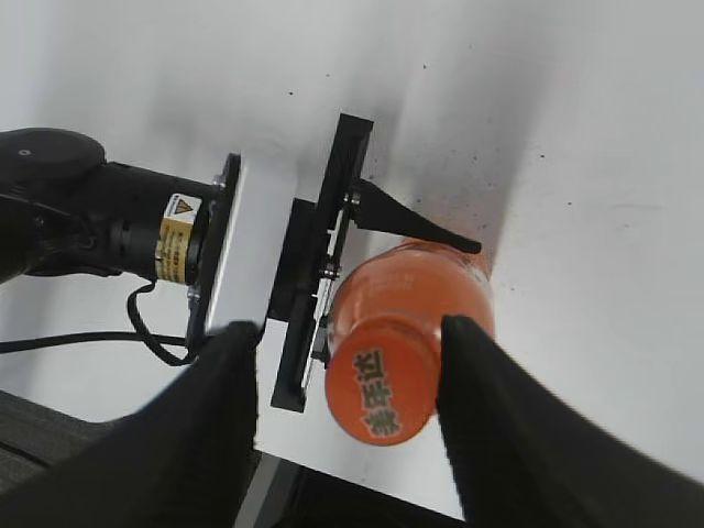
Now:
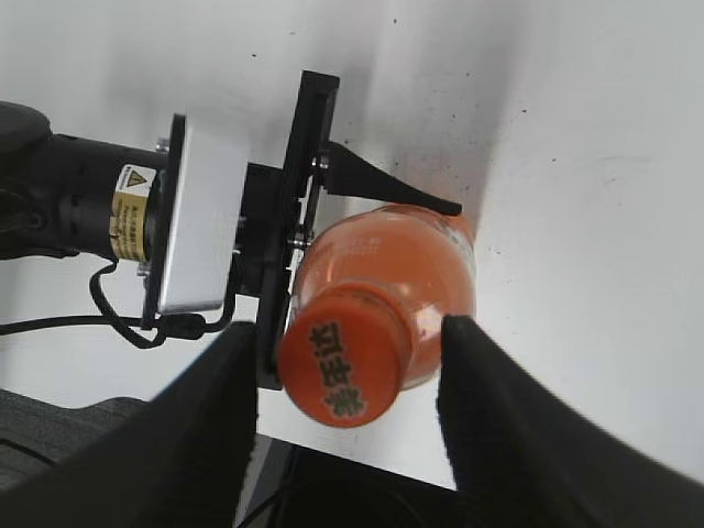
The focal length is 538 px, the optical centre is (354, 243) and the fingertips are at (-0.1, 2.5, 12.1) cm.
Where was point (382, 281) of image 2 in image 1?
[417, 310]
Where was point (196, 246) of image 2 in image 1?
[243, 273]
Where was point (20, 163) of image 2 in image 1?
[78, 188]
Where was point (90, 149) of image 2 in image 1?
[143, 177]
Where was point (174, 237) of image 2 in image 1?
[223, 264]
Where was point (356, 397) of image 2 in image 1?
[393, 419]
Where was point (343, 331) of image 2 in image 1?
[384, 358]
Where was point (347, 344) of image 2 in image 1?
[387, 371]
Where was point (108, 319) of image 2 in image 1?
[140, 336]
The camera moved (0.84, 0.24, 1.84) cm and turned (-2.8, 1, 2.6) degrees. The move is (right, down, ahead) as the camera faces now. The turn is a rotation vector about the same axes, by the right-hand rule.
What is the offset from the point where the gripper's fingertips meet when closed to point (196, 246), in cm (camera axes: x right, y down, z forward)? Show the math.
In image 1: (243, 273)
Lens distortion: small
With the camera's turn undone = (243, 273) rotated by (2.8, -1, -2.6) degrees = (234, 252)
Parallax in x = 234 - 196 = 38 px
Pixels from centre = 234 - 354 = -120 px
Depth = (focal length · move right - pixels from centre · move ahead) / parallax = (538 · 0.84 - (-120) · 1.84) / 38 = (451.92 - (-220.8)) / 38 = 672.72 / 38 = 17.7 cm
Right of the camera = (x - centre x) · depth / focal length = (196 - 354) · 17.7 / 538 = -5.2 cm
Down from the camera = (y - centre y) · depth / focal length = (246 - 243) · 17.7 / 538 = 0.1 cm
Offset = (right, down, depth) - fingertips = (-5.2, 0.1, 17.7) - (-0.1, 2.5, 12.1) = (-5.1, -2.4, 5.6) cm
Between the fingers? no
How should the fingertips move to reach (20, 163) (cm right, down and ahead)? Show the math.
In image 1: (78, 188)
Lens distortion: small
With the camera's turn undone = (78, 188) rotated by (2.8, -1, -2.6) degrees = (62, 174)
Parallax in x = 62 - 20 = 42 px
Pixels from centre = 62 - 354 = -292 px
Depth = (focal length · move right - pixels from centre · move ahead) / parallax = (538 · 0.84 - (-292) · 1.84) / 42 = (451.92 - (-537.28)) / 42 = 989.2 / 42 = 23.6 cm
Right of the camera ≈ -14.5 cm
Down from the camera ≈ -3.5 cm
Offset = (right, down, depth) - fingertips = (-14.5, -3.5, 23.6) - (-0.1, 2.5, 12.1) = (-14.4, -6.0, 11.5) cm
Between the fingers? no
